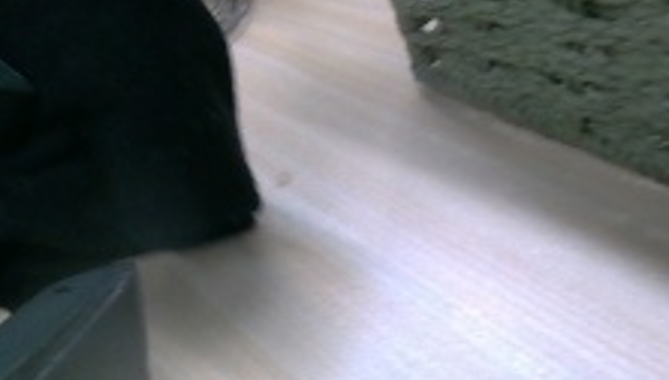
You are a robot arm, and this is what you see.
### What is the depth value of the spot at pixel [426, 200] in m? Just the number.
0.18

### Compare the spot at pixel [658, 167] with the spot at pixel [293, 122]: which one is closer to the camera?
spot at pixel [658, 167]

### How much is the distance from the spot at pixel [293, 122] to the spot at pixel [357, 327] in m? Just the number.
0.08

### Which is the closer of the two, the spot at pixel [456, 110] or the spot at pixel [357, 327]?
spot at pixel [357, 327]

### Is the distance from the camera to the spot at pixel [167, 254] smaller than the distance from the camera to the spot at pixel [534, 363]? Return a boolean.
False

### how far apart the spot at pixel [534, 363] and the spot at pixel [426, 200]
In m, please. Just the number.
0.06

